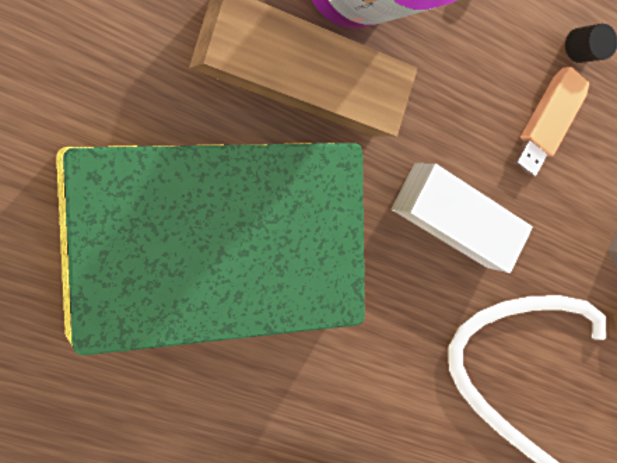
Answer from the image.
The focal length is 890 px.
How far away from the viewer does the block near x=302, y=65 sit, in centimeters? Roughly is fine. 34 centimeters
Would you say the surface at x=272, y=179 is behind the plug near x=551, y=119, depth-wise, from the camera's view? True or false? false
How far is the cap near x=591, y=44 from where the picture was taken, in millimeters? 397 millimeters
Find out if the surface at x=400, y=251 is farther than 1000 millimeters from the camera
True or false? false
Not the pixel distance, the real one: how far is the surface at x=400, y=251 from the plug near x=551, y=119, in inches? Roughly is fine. 4 inches
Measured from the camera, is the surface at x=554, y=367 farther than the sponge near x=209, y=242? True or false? true
